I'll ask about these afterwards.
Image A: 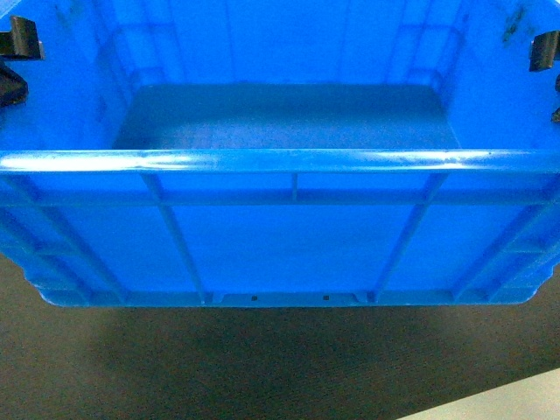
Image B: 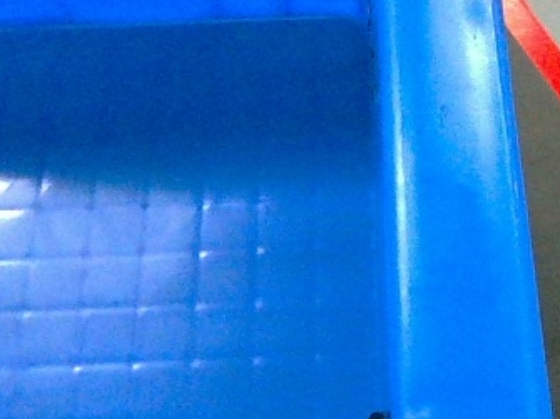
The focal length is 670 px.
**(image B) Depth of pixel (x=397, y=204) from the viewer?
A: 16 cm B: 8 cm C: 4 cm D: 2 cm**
B

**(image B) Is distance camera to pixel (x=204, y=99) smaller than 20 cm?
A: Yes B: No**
B

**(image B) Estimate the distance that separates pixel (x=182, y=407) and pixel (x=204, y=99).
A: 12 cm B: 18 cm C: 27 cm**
A

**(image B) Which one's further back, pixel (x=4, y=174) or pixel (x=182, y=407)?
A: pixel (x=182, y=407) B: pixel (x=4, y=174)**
B

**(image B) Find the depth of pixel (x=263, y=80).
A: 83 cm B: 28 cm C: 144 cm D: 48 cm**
B

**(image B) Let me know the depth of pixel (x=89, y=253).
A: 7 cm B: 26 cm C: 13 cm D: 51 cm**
B

